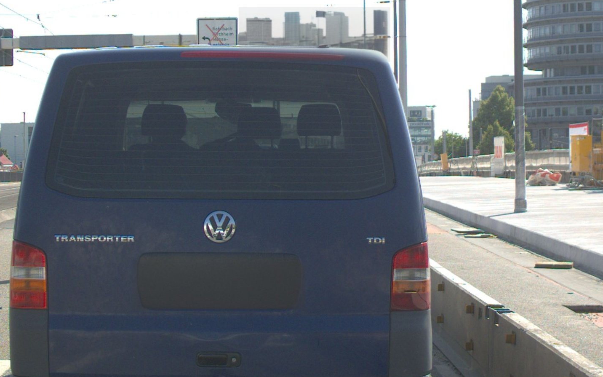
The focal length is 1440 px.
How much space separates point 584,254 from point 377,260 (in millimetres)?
14256

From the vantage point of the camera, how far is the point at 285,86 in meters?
5.83

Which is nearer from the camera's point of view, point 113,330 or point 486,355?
point 113,330

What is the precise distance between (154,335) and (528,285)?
10.6m

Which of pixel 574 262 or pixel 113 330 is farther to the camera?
pixel 574 262

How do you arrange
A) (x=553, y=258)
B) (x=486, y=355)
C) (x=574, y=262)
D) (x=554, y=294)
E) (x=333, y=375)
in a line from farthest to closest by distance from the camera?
1. (x=553, y=258)
2. (x=574, y=262)
3. (x=554, y=294)
4. (x=486, y=355)
5. (x=333, y=375)

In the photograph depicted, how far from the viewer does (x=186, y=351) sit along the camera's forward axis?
18.9 ft

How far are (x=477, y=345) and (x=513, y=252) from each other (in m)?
12.3

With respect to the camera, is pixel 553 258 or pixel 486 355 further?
pixel 553 258

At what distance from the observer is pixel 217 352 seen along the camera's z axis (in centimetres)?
575

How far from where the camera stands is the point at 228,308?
19.0 ft

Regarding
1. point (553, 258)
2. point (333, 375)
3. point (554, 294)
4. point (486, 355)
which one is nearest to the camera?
point (333, 375)

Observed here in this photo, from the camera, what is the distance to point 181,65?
5874 mm

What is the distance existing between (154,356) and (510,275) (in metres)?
11.7

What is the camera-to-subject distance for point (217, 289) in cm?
575

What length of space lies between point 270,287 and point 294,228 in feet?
0.84

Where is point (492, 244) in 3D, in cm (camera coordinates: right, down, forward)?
(313, 90, 2370)

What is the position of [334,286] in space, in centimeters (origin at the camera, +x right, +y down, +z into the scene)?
(13, 39, 582)

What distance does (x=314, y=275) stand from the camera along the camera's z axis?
5.77m

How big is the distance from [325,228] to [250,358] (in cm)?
60

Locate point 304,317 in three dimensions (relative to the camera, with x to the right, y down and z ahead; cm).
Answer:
(1, 51, 580)

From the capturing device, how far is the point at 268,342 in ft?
18.9

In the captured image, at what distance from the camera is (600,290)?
1619 cm
